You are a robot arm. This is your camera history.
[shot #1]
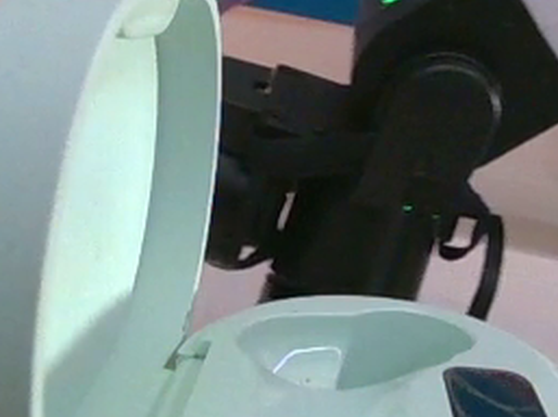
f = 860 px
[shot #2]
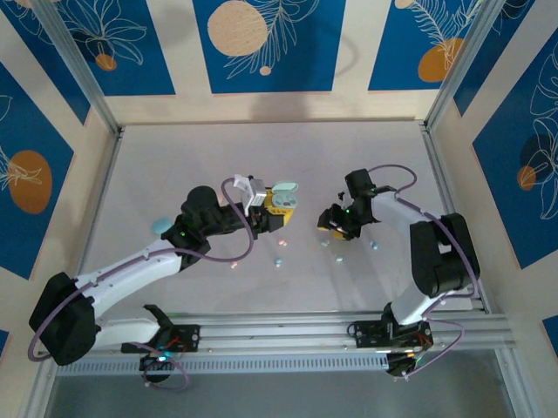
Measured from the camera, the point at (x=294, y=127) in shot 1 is 0.281 m away.
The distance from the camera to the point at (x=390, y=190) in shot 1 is 0.267 m.
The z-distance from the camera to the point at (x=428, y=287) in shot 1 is 0.612 m.
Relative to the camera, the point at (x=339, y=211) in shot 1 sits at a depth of 0.292 m.
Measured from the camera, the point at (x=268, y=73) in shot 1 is 0.307 m away.
